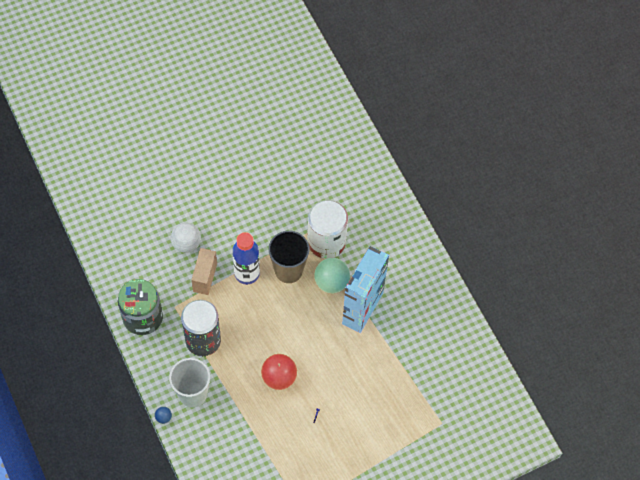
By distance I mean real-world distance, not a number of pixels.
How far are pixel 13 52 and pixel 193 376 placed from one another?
81.2 cm

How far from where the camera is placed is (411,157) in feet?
11.998

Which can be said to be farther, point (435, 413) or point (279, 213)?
point (279, 213)

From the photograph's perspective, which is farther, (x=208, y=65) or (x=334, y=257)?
(x=208, y=65)

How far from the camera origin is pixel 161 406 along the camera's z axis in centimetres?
248.2

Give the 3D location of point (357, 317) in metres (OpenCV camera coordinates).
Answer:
(0.068, 0.141, 2.515)

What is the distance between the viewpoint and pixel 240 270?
255.7cm

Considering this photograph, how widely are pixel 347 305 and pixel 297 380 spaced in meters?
0.171

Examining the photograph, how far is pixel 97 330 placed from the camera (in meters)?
3.426

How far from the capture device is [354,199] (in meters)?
2.695

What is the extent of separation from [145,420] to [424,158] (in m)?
1.009

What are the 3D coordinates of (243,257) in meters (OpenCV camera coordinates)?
(-0.139, 0.032, 2.511)

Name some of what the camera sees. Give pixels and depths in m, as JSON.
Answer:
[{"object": "jar", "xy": [140, 307], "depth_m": 2.478}]

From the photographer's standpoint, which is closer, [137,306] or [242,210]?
[137,306]

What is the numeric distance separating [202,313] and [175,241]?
0.671ft

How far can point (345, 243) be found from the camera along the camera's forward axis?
2632 mm

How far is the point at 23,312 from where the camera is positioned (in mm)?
3442

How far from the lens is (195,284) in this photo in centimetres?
256.6
